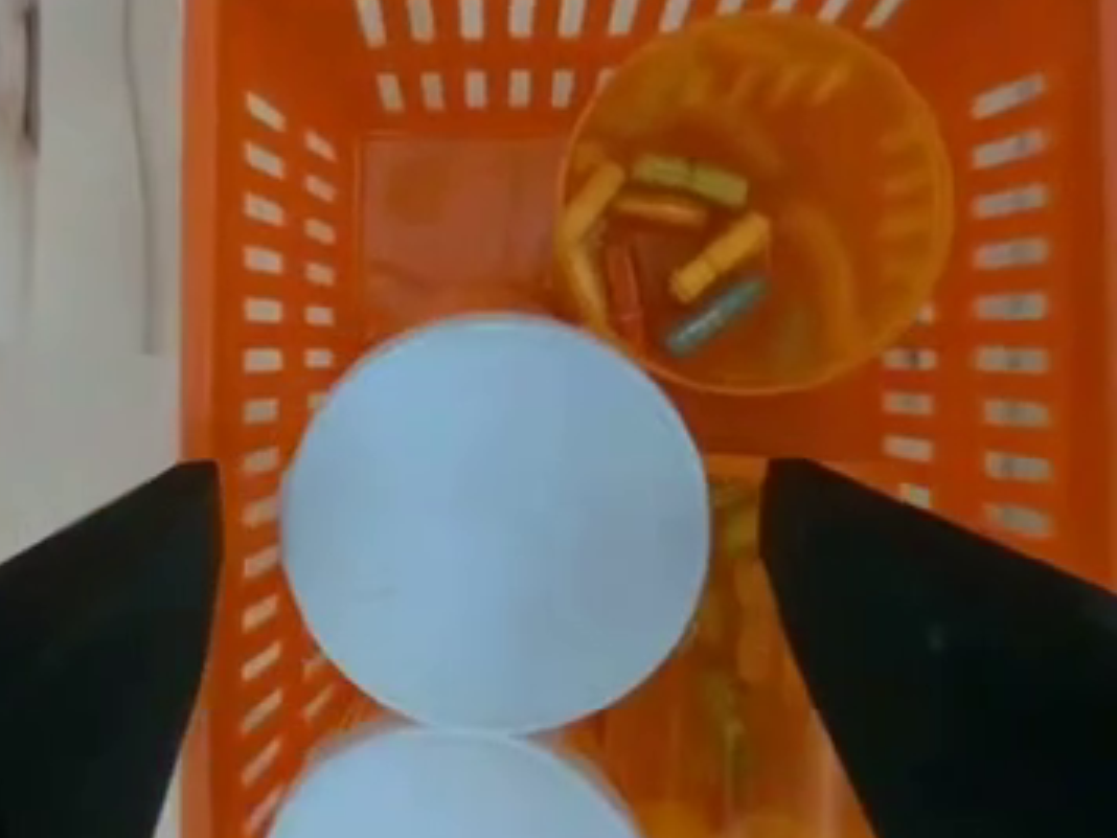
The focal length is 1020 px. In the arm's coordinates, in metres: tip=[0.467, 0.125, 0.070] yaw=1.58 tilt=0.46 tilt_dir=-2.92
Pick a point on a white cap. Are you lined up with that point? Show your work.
White cap: at (497, 488)
Spot straight below the gripper: (503, 506)
Offset right in the image ≈ -0.001 m
Offset up in the image ≈ 0.002 m
Image right, in the arm's axes = (cos(yaw), sin(yaw)) = (cos(1.58), sin(1.58)) = (-0.009, 1.000)
Image up, in the arm's axes = (-sin(yaw), cos(yaw)) = (-1.000, -0.009)
Move = offset right × image right + offset up × image up = -0.001 × (-0.009, 1.000) + 0.002 × (-1.000, -0.009) = (-0.002, -0.001) m
Goal = tip + move = (0.467, 0.125) + (-0.002, -0.001) = (0.465, 0.124) m
Distance to move = √((-0.002)² + (-0.001)²) = 0.002 m
Lined up (within 0.02 m)? 0.002 < 0.02, so yes
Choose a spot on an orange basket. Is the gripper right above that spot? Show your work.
Orange basket: at (406, 39)
Spot straight below the gripper: (503, 506)
Offset right in the image ≈ -0.013 m
Offset up in the image ≈ 0.063 m
Image right, in the arm's axes = (cos(yaw), sin(yaw)) = (cos(1.58), sin(1.58)) = (-0.009, 1.000)
Image up, in the arm's axes = (-sin(yaw), cos(yaw)) = (-1.000, -0.009)
Move = offset right × image right + offset up × image up = -0.013 × (-0.009, 1.000) + 0.063 × (-1.000, -0.009) = (-0.063, -0.014) m
Goal = tip + move = (0.467, 0.125) + (-0.063, -0.014) = (0.404, 0.111) m
Distance to move = √((-0.063)² + (-0.014)²) = 0.065 m
Lined up (within 0.02 m)? 0.065 ≥ 0.02, so no
